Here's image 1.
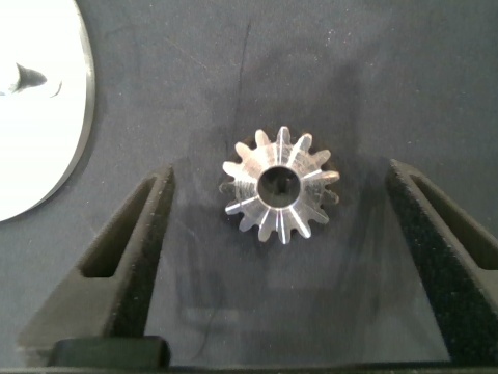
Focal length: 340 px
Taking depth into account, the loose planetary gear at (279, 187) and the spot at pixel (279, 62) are 2 inches apart.
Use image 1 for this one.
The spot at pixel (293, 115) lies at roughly 5 inches from the camera.
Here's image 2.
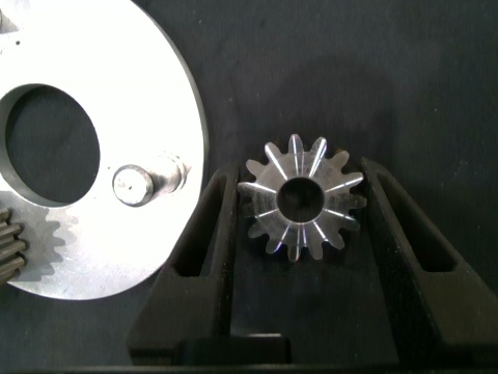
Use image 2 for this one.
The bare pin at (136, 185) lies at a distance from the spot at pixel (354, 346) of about 4 inches.
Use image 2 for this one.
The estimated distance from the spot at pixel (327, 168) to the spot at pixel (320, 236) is 1 inch.
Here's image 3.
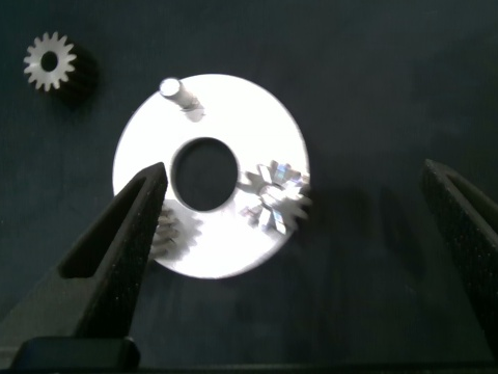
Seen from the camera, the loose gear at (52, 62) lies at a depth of 10 inches.
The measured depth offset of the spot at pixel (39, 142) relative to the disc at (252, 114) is 2 inches.
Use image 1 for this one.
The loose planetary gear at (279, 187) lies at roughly 5 inches from the camera.
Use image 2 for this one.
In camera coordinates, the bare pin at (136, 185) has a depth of 4 inches.
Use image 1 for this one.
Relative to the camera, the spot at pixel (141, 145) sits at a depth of 6 inches.
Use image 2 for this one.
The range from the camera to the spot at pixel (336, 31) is 5 inches.
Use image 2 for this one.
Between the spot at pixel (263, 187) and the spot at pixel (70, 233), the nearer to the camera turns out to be the spot at pixel (263, 187).
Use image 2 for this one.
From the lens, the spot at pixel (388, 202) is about 4 inches away.
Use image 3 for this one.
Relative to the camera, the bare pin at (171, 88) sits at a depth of 8 inches.
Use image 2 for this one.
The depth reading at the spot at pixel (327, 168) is 4 inches.
